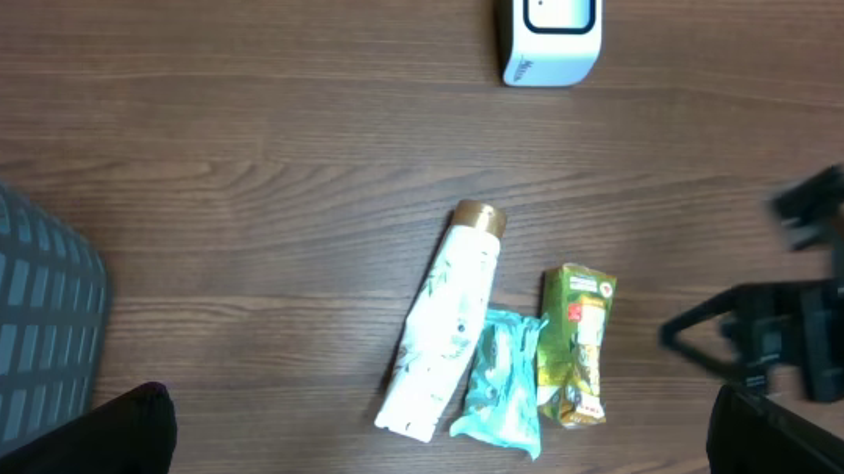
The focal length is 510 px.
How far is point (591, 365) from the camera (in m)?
0.422
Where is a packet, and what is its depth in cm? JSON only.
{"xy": [498, 420], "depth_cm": 42.5}
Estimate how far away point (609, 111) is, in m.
0.542
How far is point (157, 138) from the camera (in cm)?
46.4
